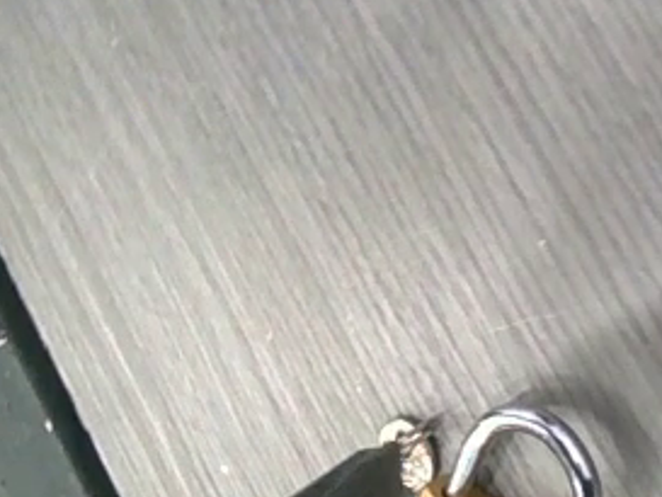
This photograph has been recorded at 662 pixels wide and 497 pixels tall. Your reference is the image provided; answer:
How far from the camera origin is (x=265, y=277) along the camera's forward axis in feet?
0.737

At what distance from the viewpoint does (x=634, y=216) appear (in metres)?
0.156

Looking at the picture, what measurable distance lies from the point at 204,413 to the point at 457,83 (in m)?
0.107

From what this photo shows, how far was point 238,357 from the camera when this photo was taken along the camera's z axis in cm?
23.7

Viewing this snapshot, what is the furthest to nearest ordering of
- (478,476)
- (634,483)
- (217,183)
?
(217,183) → (478,476) → (634,483)

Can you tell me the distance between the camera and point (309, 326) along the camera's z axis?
0.217m

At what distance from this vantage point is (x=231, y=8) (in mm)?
219

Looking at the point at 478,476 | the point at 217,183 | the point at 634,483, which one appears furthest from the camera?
the point at 217,183

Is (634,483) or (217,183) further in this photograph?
(217,183)

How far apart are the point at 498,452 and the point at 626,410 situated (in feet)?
0.100

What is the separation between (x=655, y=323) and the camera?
156 millimetres

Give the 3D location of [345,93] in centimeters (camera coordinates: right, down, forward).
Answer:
(0.4, -2.8, 19.9)

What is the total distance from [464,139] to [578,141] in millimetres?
23

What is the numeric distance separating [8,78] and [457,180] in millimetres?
144

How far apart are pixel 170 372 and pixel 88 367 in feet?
0.115

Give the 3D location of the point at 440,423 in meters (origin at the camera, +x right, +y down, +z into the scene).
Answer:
(0.020, 0.032, 0.194)

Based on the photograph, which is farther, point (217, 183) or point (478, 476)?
point (217, 183)

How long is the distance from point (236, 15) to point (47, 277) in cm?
10.2

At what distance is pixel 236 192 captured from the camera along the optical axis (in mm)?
227

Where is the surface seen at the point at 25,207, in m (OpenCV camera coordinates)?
(-0.073, -0.009, 0.290)

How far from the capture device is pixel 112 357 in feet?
0.895

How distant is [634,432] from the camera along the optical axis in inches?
6.37

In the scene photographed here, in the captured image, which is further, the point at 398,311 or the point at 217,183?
the point at 217,183
